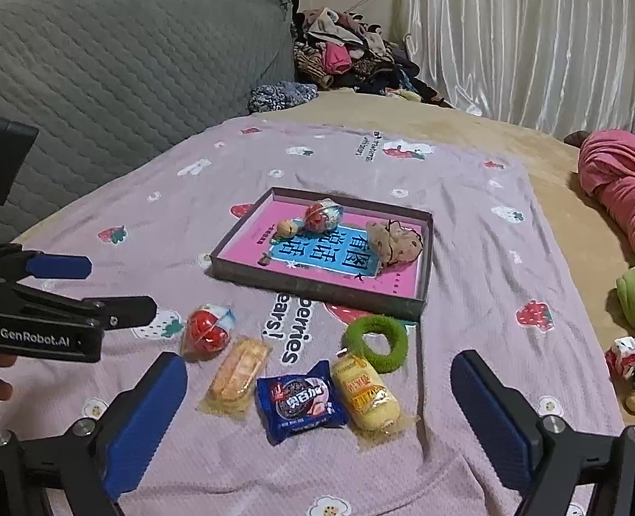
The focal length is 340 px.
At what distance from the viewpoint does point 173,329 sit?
1.254 feet

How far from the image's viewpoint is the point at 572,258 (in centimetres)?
52.1

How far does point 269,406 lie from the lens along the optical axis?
0.952 ft

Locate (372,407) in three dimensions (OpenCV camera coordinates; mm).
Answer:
(49, 133, 278)

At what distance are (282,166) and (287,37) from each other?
1.286 metres

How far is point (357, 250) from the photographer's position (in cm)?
52.5

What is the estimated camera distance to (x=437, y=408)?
0.966 ft

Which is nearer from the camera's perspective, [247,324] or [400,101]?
[247,324]

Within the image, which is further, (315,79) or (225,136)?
(315,79)

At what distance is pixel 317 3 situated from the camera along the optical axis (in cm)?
220.6

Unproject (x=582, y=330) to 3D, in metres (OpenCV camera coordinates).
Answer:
(0.388, 0.107, 0.372)

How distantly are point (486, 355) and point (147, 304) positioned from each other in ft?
1.158

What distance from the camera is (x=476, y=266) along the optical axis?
0.494 m

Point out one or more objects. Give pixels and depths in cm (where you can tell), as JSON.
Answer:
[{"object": "shallow box", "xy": [318, 289], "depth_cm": 43.5}, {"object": "green ring", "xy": [375, 335]}]

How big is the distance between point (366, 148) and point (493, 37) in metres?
2.034

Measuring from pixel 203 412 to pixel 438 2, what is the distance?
2.769m

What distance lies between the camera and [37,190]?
557 mm

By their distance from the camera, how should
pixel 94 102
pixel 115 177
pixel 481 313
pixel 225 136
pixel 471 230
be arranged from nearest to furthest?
pixel 481 313 → pixel 471 230 → pixel 94 102 → pixel 115 177 → pixel 225 136
